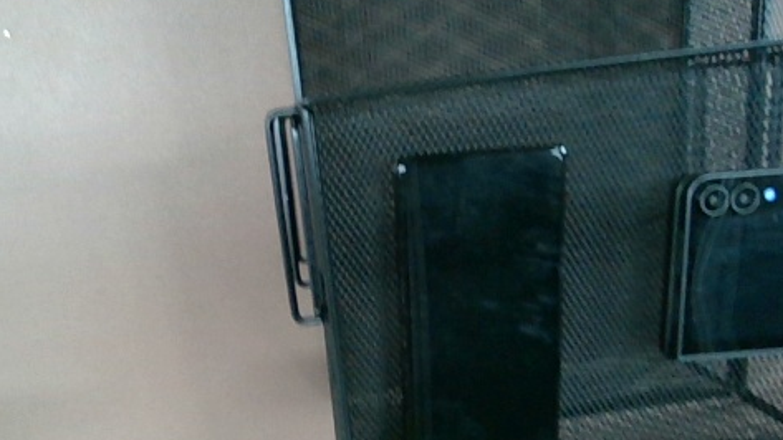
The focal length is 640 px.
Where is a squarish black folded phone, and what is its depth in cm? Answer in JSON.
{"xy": [765, 265], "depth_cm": 27.4}
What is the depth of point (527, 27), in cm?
37.9
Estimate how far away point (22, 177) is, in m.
0.385
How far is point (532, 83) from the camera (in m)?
0.255
